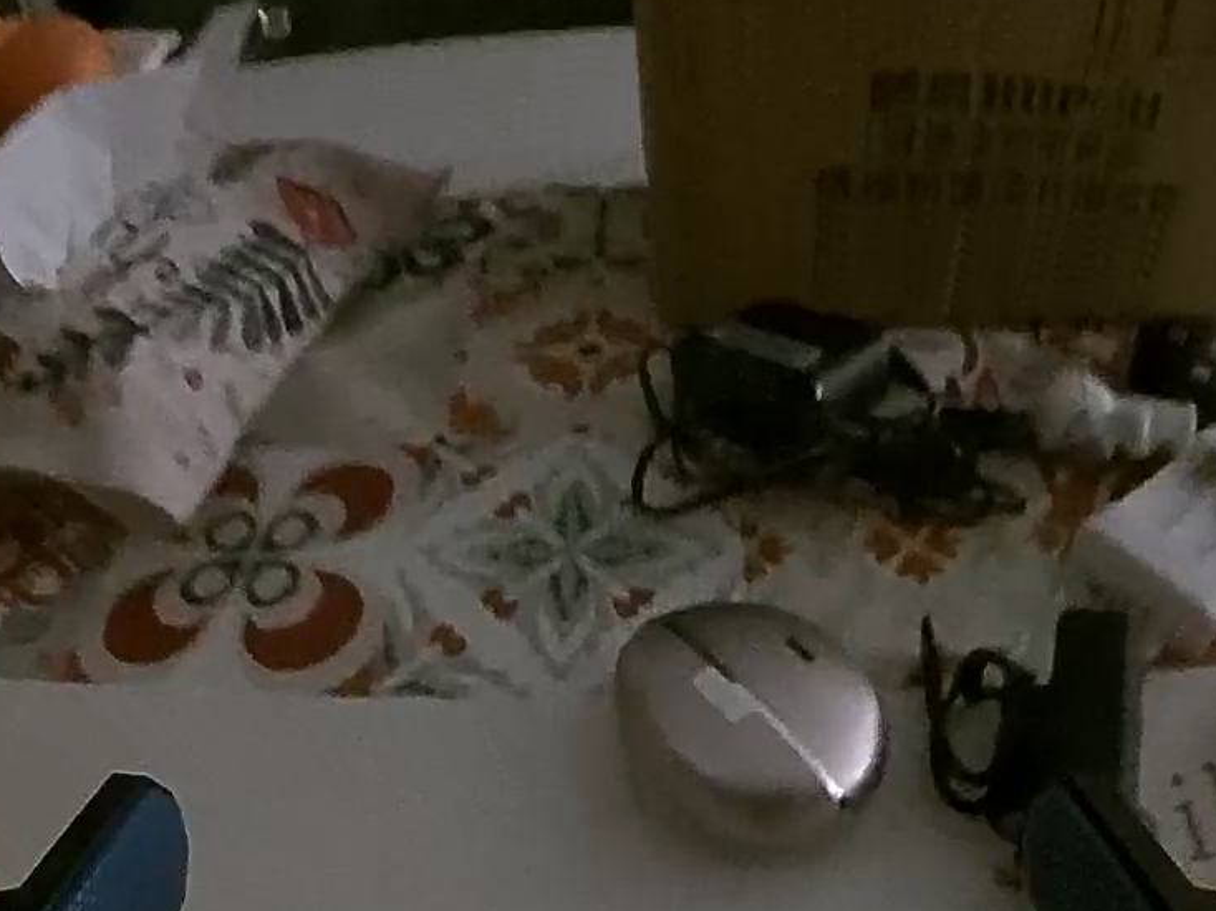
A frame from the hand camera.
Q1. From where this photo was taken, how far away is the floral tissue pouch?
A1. 10.4 inches.

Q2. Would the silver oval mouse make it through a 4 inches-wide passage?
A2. Yep.

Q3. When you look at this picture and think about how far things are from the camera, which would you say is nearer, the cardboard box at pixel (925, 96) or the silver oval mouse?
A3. The silver oval mouse.

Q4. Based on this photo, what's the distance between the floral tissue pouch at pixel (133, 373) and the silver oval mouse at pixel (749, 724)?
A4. 7.6 inches.

